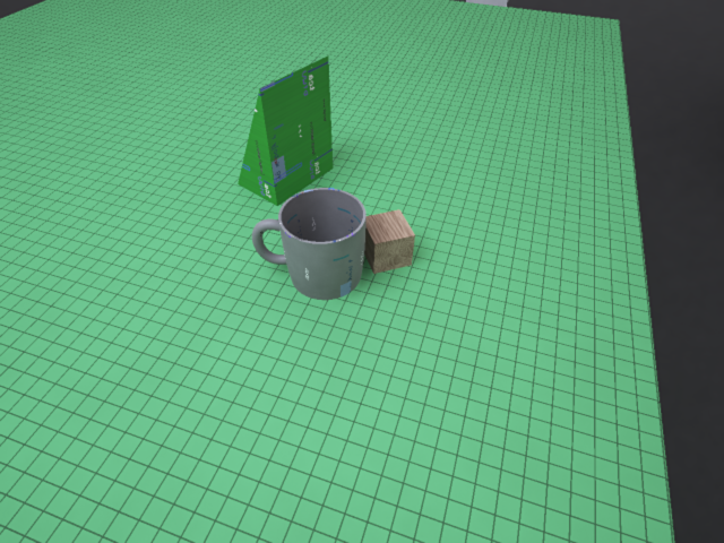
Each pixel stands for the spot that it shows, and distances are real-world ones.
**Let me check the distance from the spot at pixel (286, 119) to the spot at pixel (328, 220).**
118 millimeters

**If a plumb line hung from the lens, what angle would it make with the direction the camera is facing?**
44 degrees

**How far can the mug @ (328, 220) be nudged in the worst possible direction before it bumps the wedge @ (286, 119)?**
83 millimeters

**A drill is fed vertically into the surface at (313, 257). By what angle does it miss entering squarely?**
89 degrees

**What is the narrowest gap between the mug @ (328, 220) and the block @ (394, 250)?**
7 millimeters

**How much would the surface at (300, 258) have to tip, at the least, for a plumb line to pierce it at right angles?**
89 degrees

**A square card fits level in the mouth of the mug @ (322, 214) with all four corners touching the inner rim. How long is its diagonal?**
72 millimeters

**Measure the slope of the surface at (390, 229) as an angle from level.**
0 degrees

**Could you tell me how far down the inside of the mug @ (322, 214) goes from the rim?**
72 millimeters

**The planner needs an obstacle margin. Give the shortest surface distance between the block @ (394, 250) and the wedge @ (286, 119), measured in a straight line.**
117 millimeters

